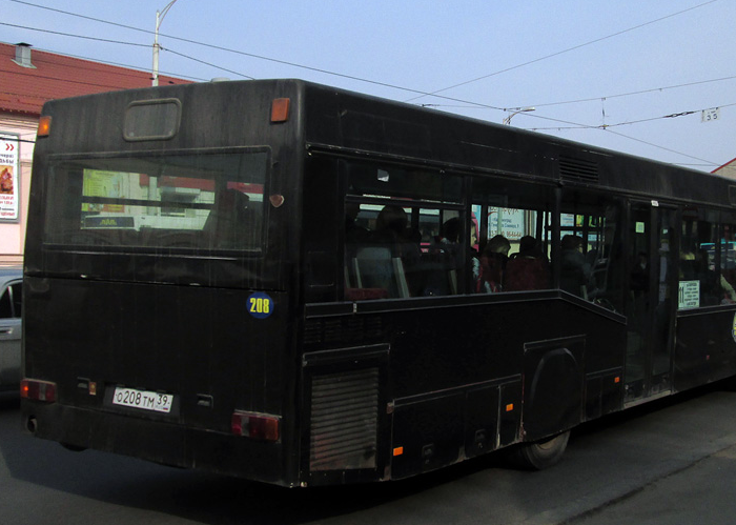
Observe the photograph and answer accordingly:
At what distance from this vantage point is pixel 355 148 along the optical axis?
542 centimetres

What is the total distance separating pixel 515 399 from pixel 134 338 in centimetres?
296

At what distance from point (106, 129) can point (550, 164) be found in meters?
3.59

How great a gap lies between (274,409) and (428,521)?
5.82 feet

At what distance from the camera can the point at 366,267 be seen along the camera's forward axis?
5535 mm

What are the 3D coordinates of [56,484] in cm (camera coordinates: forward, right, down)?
(697, -242, 172)

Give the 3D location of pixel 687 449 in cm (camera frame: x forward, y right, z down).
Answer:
(843, 309, 181)

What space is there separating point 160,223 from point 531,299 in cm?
304

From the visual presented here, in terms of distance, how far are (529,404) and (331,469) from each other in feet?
7.47

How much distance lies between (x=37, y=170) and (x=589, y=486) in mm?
4957

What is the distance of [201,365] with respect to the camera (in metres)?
5.49

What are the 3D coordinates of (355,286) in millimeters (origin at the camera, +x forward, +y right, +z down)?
(5458, -73, 148)

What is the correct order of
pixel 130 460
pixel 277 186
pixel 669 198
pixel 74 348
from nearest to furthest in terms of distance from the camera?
pixel 277 186 < pixel 74 348 < pixel 130 460 < pixel 669 198

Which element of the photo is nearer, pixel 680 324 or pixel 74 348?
pixel 74 348

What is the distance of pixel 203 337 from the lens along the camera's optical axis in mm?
5483

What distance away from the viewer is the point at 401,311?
5750 mm

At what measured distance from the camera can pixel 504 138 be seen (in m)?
6.79

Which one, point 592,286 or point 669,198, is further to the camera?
point 669,198

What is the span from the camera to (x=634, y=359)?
8.82 m

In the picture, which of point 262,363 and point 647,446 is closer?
point 262,363

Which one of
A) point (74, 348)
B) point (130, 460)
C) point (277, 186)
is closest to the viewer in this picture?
point (277, 186)

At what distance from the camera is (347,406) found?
5.43m

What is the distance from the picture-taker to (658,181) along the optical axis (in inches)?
365
